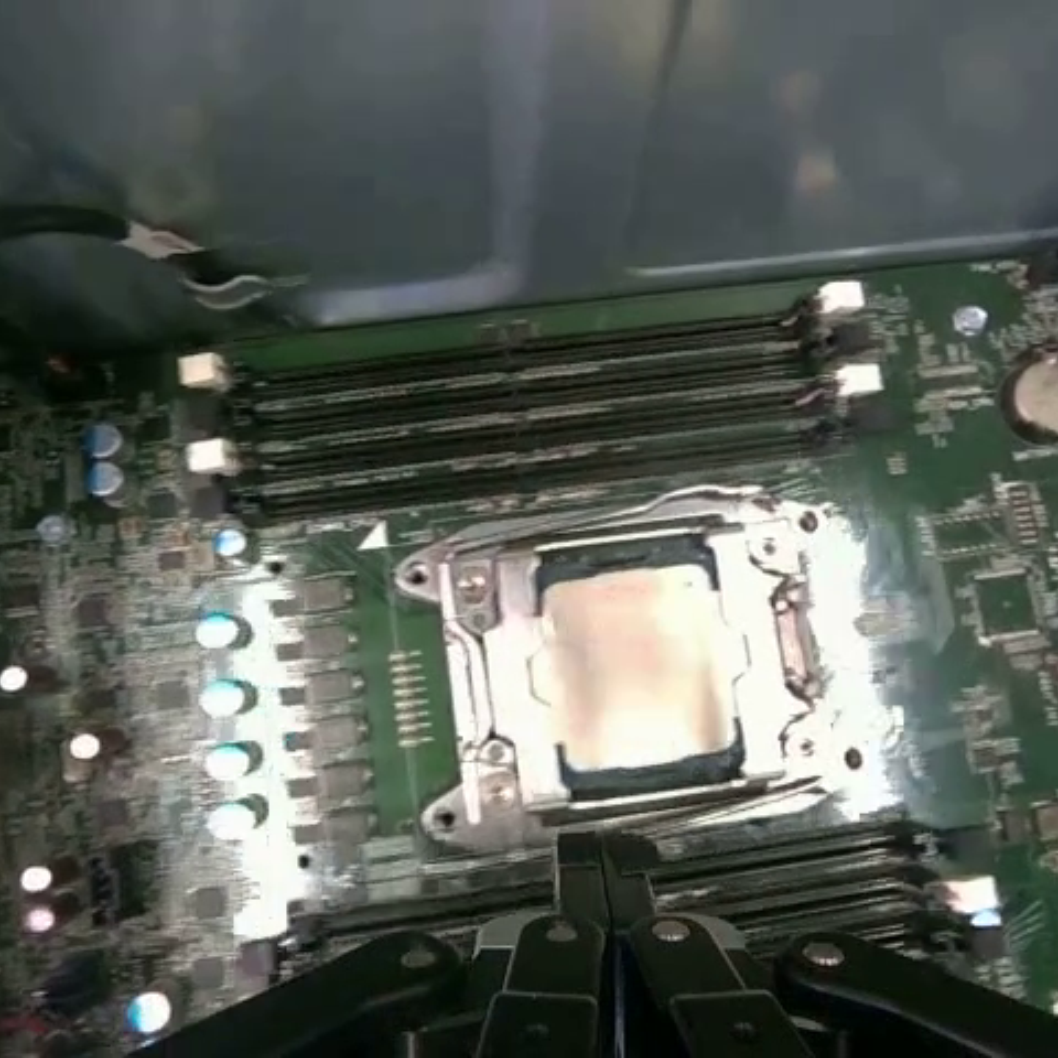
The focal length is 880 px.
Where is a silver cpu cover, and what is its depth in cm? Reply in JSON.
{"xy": [631, 651], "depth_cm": 19.6}
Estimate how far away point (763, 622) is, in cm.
20.0
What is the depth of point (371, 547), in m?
0.20
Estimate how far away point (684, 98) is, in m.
0.15
